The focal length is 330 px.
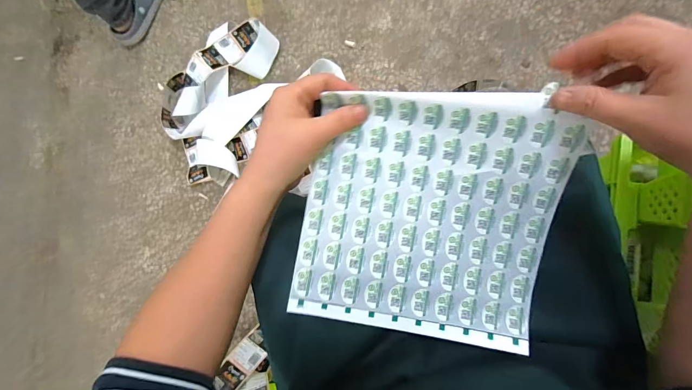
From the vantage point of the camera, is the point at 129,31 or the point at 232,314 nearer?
the point at 232,314

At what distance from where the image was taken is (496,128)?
10.38 inches

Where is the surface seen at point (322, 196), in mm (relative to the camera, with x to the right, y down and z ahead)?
(-20, 2, 299)

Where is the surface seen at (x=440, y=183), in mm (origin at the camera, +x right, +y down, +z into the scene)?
(83, -10, 290)

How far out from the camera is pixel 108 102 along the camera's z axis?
0.879 metres

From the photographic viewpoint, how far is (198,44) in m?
0.863

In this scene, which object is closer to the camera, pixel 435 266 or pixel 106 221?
pixel 435 266

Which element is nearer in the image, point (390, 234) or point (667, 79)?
point (667, 79)

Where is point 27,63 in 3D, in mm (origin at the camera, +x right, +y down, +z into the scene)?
(-870, -358, 929)

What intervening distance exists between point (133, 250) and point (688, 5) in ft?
4.362

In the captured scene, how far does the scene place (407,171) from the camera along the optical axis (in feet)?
0.961

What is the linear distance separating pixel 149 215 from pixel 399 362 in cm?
75.1

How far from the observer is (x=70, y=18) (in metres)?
0.921

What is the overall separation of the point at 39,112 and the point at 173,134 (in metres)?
0.435

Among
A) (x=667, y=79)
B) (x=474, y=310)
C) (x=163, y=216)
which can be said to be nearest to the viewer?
(x=667, y=79)

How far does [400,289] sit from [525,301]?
111 millimetres

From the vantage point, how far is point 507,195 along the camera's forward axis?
11.13 inches

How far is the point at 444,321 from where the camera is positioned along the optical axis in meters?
0.291

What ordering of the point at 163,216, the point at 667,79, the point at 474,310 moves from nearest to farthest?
the point at 667,79 < the point at 474,310 < the point at 163,216

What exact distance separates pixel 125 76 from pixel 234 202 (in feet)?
2.760

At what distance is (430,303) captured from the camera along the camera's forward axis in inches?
11.52

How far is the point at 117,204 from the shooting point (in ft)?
2.765

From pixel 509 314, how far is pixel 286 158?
0.236 meters
